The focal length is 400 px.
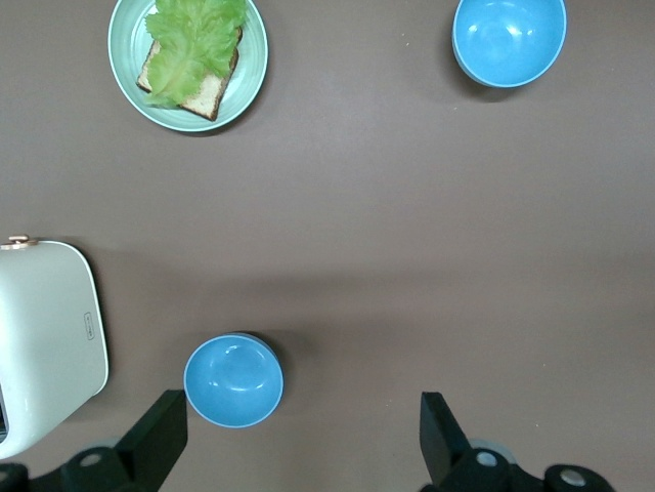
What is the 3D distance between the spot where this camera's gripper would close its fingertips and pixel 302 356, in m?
0.441

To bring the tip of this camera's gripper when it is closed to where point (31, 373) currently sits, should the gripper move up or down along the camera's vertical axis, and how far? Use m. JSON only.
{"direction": "down", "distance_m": 0.071}

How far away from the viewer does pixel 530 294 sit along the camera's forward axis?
1.894 ft

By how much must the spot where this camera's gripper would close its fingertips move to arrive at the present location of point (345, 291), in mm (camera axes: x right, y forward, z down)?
(32, 412, -3)

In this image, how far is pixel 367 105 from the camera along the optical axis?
0.530 metres

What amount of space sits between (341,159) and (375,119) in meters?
0.069

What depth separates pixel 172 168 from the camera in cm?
54.4

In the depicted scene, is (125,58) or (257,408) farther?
(257,408)

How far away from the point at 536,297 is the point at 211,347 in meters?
0.480

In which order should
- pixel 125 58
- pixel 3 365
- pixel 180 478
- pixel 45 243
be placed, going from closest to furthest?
pixel 3 365 → pixel 125 58 → pixel 45 243 → pixel 180 478

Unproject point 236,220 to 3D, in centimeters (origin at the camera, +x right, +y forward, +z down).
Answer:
(-13.2, 55.7, -4.1)

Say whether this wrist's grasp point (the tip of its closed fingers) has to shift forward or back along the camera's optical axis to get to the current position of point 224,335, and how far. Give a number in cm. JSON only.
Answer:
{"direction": "forward", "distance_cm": 37.6}

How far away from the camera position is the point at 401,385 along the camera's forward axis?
60.2 cm

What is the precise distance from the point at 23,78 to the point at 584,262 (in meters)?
0.815

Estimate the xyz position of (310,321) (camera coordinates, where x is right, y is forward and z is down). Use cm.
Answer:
(-3.0, 58.4, 10.4)

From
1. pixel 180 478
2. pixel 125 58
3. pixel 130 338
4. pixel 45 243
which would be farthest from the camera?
pixel 180 478

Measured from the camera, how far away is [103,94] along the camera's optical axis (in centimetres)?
52.6

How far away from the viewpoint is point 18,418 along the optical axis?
1.386 ft

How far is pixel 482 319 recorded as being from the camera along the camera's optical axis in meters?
0.584

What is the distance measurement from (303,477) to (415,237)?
42.0cm

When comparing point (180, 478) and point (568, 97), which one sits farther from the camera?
point (180, 478)

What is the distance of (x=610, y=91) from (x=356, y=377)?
0.532 m

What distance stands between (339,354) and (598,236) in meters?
0.410

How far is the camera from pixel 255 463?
0.626m

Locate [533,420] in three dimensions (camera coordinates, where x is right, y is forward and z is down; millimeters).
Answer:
(317, 613, 265)

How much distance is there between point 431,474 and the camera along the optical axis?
0.429 feet

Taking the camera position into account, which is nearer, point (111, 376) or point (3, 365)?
point (3, 365)
